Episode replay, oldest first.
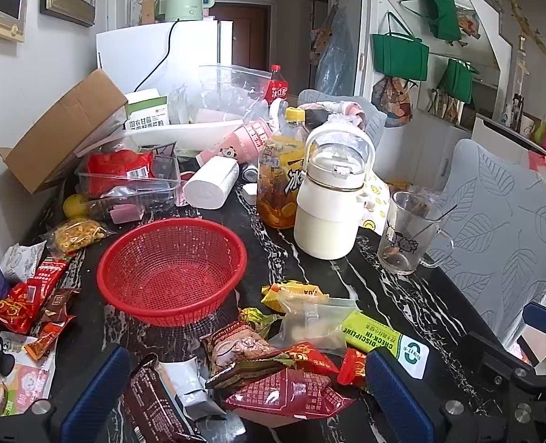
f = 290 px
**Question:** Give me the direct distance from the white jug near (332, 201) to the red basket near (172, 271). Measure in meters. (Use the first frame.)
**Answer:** 0.238 m

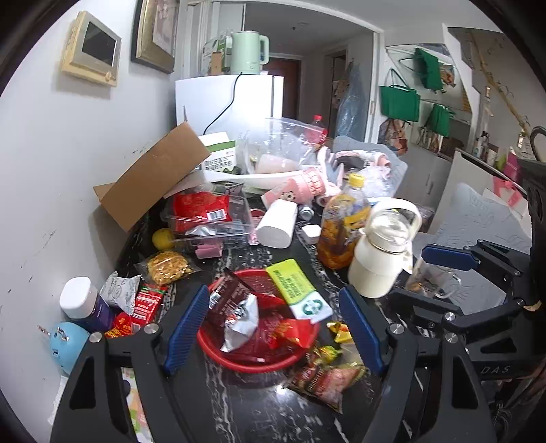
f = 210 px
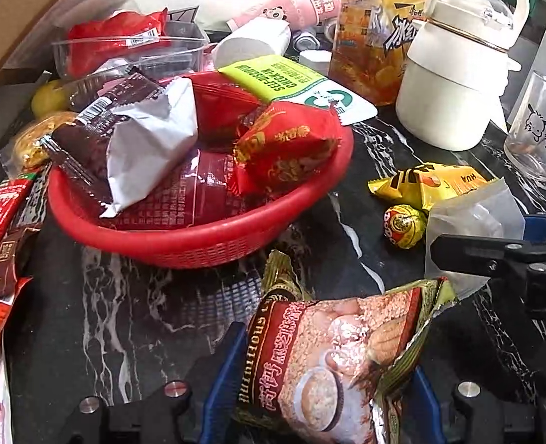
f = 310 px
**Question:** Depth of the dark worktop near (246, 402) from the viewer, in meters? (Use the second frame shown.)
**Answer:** 0.213 m

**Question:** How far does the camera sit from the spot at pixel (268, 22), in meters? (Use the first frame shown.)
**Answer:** 3.216 m

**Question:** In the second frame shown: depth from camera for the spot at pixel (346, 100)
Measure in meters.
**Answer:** 1.810 m

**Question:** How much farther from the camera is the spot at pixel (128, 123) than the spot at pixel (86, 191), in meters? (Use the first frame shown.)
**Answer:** 0.196 m

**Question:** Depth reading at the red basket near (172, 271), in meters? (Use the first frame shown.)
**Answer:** 0.376 m

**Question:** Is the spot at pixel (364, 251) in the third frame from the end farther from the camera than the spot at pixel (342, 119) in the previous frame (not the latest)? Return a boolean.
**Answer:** false

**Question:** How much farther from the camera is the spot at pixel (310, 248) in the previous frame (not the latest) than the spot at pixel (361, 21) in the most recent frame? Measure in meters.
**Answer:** 0.250 m

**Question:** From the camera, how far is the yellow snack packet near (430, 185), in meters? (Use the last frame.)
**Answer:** 0.171 m

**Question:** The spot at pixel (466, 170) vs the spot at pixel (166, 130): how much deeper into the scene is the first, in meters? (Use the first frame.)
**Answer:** 0.103 m

